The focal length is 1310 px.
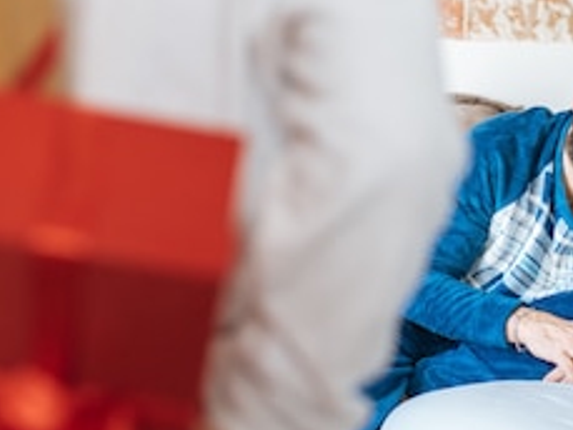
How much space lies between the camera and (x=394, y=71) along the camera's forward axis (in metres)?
0.67

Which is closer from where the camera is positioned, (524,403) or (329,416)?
(329,416)

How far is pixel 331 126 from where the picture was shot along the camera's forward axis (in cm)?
67

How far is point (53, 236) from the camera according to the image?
1.97ft

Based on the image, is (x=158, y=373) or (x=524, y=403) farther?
(x=524, y=403)

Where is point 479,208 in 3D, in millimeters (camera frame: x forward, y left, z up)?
(2166, -321, 10)

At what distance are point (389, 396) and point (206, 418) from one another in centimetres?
138

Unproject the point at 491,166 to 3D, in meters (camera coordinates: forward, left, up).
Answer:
(2.18, -0.35, 0.08)

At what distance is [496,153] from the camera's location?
2.20 metres

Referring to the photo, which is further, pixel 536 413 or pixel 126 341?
pixel 536 413

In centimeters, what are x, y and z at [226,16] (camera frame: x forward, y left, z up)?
(71, 3, 11)

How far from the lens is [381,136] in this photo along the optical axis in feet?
2.18

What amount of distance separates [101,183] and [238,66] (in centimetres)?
14

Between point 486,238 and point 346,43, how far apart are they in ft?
5.07

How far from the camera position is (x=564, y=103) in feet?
9.26

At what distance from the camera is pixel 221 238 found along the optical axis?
0.60 meters

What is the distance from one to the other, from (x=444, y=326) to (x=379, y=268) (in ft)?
4.61

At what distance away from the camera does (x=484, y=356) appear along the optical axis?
6.75 feet

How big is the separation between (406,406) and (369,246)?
4.14 feet

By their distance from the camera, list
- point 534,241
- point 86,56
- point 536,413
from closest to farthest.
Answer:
point 86,56
point 536,413
point 534,241

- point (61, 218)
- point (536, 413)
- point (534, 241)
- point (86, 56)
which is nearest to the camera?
point (61, 218)

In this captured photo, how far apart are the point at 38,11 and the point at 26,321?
0.16 meters

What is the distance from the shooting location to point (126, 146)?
61 cm
